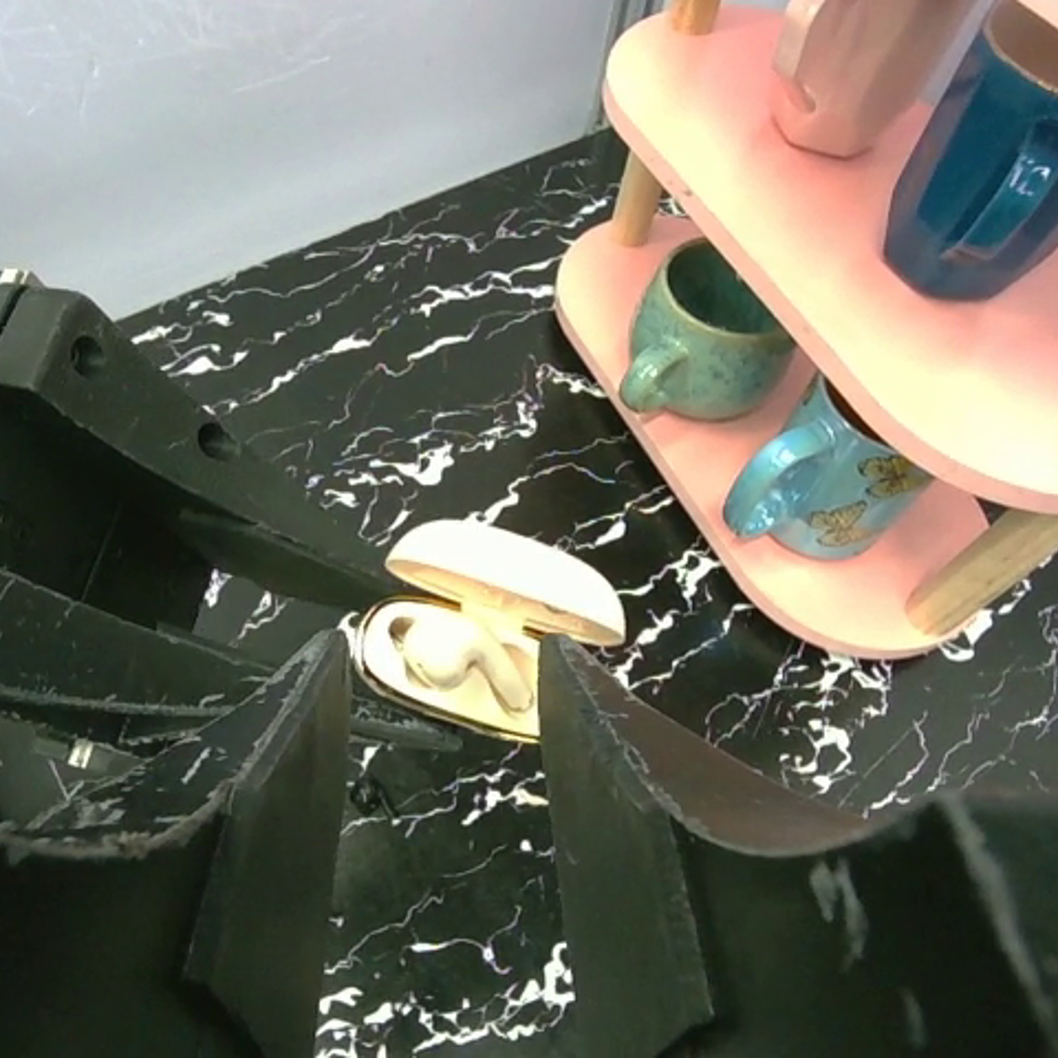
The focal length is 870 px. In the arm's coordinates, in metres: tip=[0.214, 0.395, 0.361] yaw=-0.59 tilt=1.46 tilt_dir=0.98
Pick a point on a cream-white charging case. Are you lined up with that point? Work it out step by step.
Cream-white charging case: pixel (514, 585)
Spot straight below the gripper: (423, 953)
Gap right in the picture ≈ 0.016 m
Gap up in the picture ≈ 0.023 m
Picture right, in the arm's axes = (cos(yaw), sin(yaw)) = (cos(-0.59), sin(-0.59)) = (0.831, -0.556)
Picture up, in the arm's axes = (-sin(yaw), cos(yaw)) = (0.556, 0.831)
Move = gap right * picture right + gap up * picture up = 0.016 * (0.831, -0.556) + 0.023 * (0.556, 0.831) = (0.026, 0.010) m
Target = tip + move = (0.214, 0.395) + (0.026, 0.010) = (0.240, 0.405) m
Length of the move = sqrt(0.026^2 + 0.010^2) = 0.028 m
Lined up (within 0.02 m)? 0.028 >= 0.02, so no
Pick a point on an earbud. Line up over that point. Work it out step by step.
Earbud: pixel (441, 644)
Spot straight below the gripper: (423, 953)
Gap right in the picture ≈ 0.002 m
Gap up in the picture ≈ 0.017 m
Picture right, in the arm's axes = (cos(yaw), sin(yaw)) = (cos(-0.59), sin(-0.59)) = (0.831, -0.556)
Picture up, in the arm's axes = (-sin(yaw), cos(yaw)) = (0.556, 0.831)
Move = gap right * picture right + gap up * picture up = 0.002 * (0.831, -0.556) + 0.017 * (0.556, 0.831) = (0.011, 0.013) m
Target = tip + move = (0.214, 0.395) + (0.011, 0.013) = (0.225, 0.408) m
Length of the move = sqrt(0.011^2 + 0.013^2) = 0.017 m
Lined up before moving (within 0.02 m)? 0.017 < 0.02, so yes
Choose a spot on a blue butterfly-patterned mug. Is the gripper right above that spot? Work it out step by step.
Blue butterfly-patterned mug: pixel (823, 486)
Spot straight below the gripper: (423, 953)
Gap right in the picture ≈ 0.217 m
Gap up in the picture ≈ 0.220 m
Picture right, in the arm's axes = (cos(yaw), sin(yaw)) = (cos(-0.59), sin(-0.59)) = (0.831, -0.556)
Picture up, in the arm's axes = (-sin(yaw), cos(yaw)) = (0.556, 0.831)
Move = gap right * picture right + gap up * picture up = 0.217 * (0.831, -0.556) + 0.220 * (0.556, 0.831) = (0.303, 0.062) m
Target = tip + move = (0.214, 0.395) + (0.303, 0.062) = (0.517, 0.457) m
Length of the move = sqrt(0.303^2 + 0.062^2) = 0.309 m
Lined up (within 0.02 m)? 0.309 >= 0.02, so no
